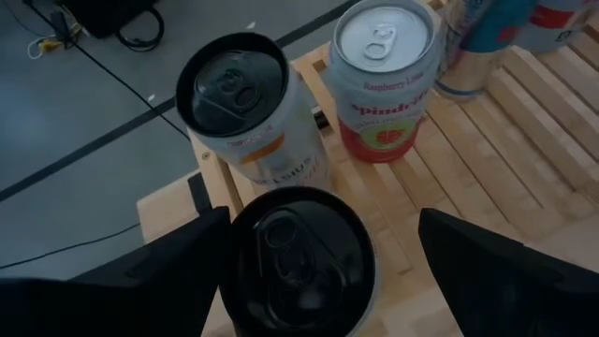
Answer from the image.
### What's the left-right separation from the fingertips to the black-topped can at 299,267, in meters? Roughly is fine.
left by 0.01 meters

